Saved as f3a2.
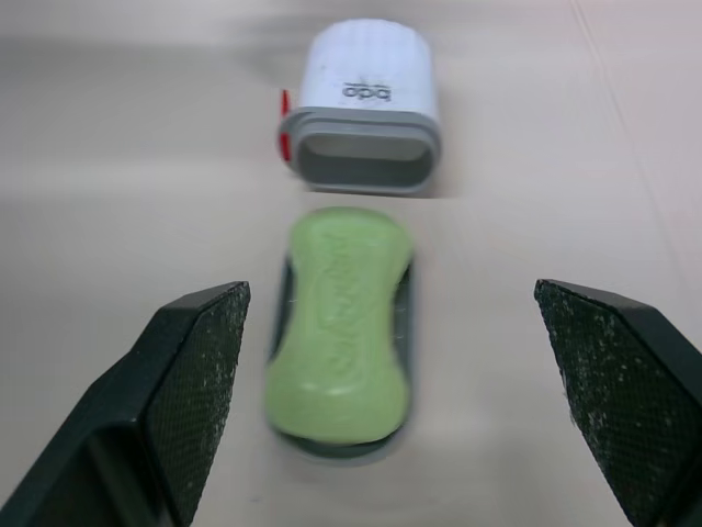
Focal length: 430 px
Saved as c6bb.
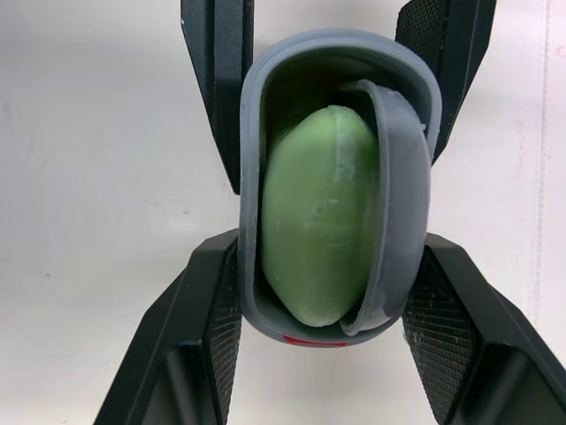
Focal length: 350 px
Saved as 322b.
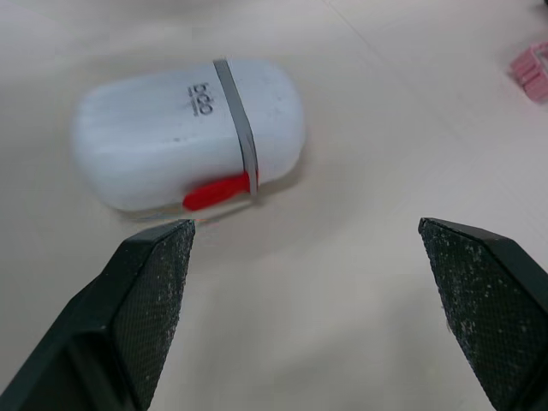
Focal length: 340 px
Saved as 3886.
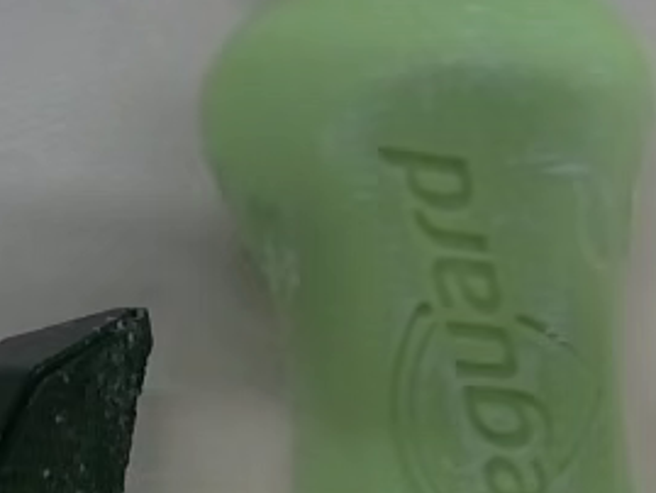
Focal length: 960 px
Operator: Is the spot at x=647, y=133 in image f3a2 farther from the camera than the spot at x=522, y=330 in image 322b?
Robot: yes
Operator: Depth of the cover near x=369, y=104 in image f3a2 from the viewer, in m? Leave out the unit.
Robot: 0.173
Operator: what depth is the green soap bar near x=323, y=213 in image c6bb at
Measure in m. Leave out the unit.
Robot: 0.063
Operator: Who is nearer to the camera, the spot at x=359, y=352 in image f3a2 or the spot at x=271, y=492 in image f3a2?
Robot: spot at x=271, y=492 in image f3a2
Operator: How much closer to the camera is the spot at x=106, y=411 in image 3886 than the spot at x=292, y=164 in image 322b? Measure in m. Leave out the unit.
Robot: 0.076
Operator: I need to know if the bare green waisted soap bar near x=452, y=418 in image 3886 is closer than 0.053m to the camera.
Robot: no
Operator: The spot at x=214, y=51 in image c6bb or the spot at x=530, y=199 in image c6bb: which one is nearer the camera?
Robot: spot at x=214, y=51 in image c6bb
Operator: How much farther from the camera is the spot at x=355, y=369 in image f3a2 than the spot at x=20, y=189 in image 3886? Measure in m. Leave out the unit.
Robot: 0.031
